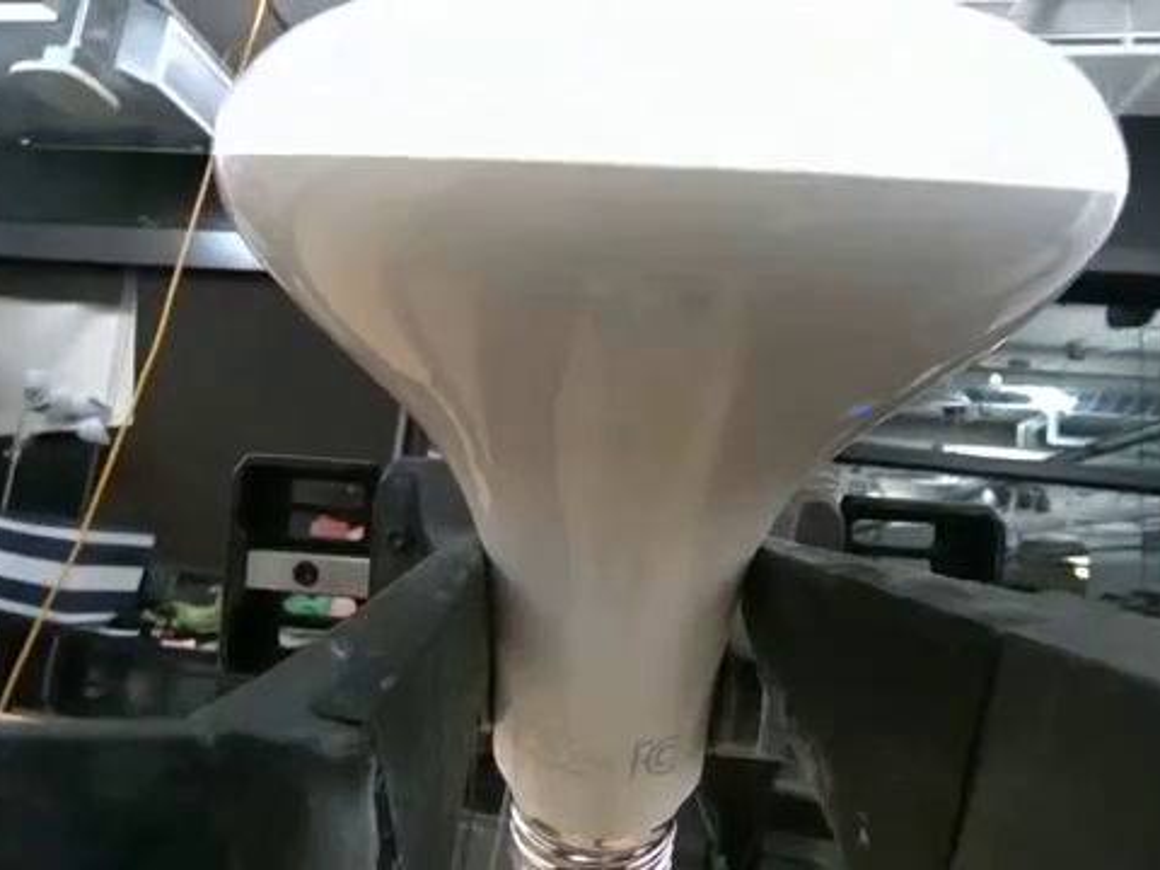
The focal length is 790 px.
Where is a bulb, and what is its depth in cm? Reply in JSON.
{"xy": [656, 225], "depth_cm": 6.3}
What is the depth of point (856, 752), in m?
0.080
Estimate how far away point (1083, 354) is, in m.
3.127
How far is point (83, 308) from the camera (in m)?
3.421
